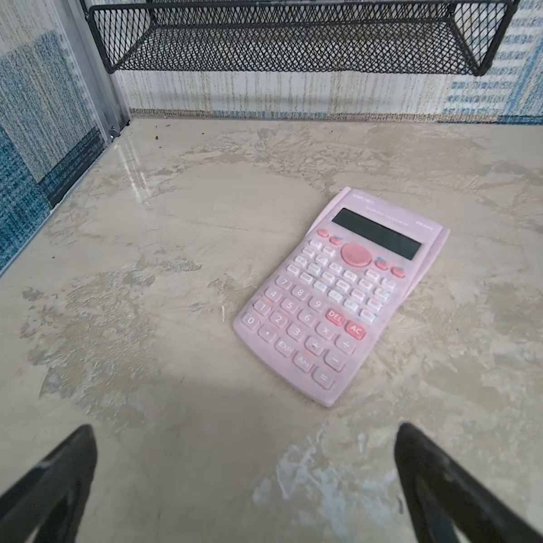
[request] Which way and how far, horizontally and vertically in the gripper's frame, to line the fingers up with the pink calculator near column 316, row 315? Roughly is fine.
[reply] Right 4 cm, down 2 cm
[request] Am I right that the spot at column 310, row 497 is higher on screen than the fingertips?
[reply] No
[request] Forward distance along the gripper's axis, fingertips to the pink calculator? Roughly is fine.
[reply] 9 cm
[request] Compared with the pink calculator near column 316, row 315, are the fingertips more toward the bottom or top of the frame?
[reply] Bottom
